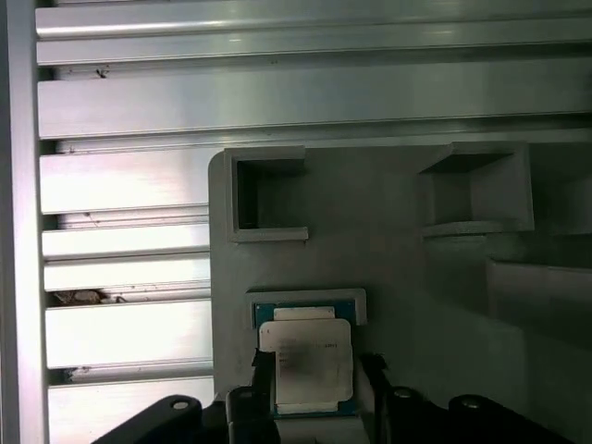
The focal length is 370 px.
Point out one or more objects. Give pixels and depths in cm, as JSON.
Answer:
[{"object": "cpu", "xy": [305, 363], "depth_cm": 16.8}]

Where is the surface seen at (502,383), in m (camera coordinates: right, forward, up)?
(0.107, 0.186, -0.080)

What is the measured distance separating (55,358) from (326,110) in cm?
19.1

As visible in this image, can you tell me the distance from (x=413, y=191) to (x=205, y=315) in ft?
0.408

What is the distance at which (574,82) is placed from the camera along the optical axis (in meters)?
0.199

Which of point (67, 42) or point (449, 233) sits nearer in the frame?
point (449, 233)

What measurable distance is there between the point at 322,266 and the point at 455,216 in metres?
0.073

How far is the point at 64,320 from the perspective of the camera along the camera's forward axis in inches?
7.37

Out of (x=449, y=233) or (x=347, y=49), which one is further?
(x=347, y=49)

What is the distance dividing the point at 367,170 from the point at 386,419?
4.57 inches

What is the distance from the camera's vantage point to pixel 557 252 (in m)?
0.189

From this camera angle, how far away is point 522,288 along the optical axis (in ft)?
0.536

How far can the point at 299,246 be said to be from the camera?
186 millimetres

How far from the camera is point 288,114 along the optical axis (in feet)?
0.637

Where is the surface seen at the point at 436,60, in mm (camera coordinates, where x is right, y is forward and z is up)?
(78, 199, 91)

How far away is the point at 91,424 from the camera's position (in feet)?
0.609

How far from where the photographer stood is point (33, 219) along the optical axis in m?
0.189

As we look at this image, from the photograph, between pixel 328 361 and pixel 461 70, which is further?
pixel 461 70
